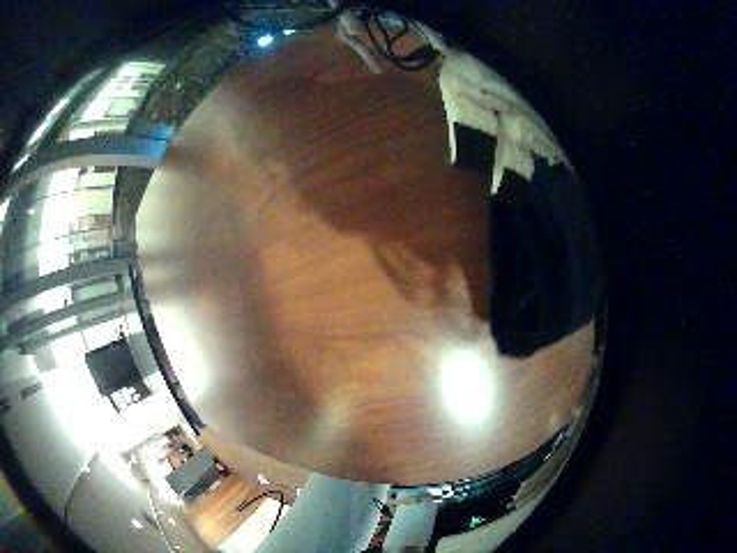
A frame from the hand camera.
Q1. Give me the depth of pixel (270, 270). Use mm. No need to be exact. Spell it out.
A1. one hundred forty-one millimetres

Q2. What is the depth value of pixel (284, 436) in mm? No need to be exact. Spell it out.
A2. one hundred ninety-nine millimetres

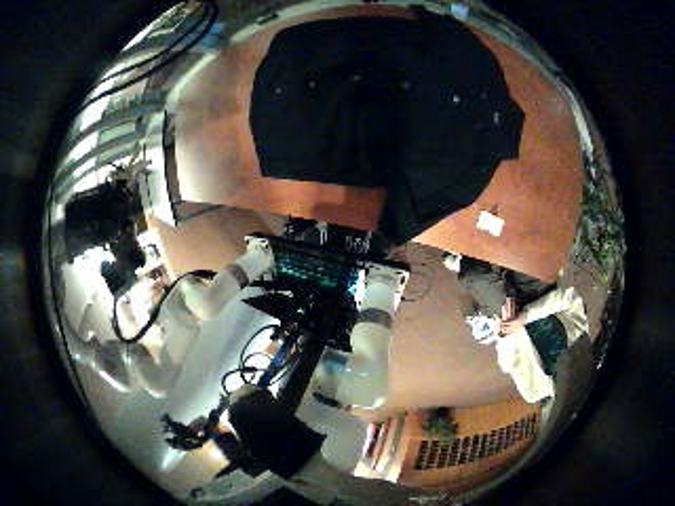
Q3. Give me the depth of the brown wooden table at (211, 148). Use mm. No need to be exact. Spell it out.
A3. three hundred ninety-eight millimetres

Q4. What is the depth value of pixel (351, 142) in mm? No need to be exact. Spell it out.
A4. two hundred seventy millimetres

